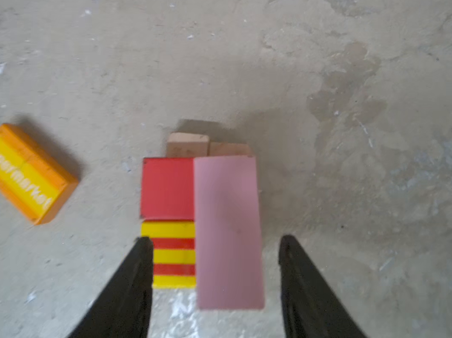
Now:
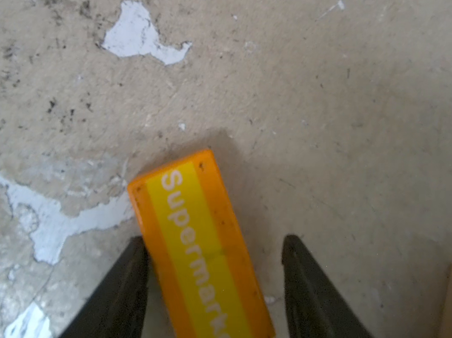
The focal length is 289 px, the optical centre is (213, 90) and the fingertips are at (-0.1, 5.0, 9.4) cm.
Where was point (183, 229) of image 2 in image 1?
[2, 163]
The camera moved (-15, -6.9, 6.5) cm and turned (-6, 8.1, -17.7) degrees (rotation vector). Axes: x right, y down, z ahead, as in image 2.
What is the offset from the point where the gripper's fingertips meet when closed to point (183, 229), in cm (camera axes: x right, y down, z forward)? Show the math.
Same point in image 1: (2, 163)
Lens distortion: small
Corrected for the turn = (2, 163) rotated by (6, -8.1, 17.7) degrees = (-75, 58)
Parallax in x = -75 - 183 = -258 px
Pixels from centre = -75 - 213 = -288 px
Depth = (focal length × move right - pixels from centre × move ahead) / parallax = (289 × (-15) - (-288) × 6.5) / (-258) = (-4335 - (-1872)) / (-258) = -2463 / (-258) = 9.5 cm
Right of the camera ≈ -1.0 cm
Down from the camera ≈ 4.3 cm
From the fingertips = (right, down, depth) - fingertips = (-1.0, 4.3, 9.5) - (-0.1, 5.0, 9.4) = (-0.9, -0.7, 0.1) cm
Between the fingers? yes
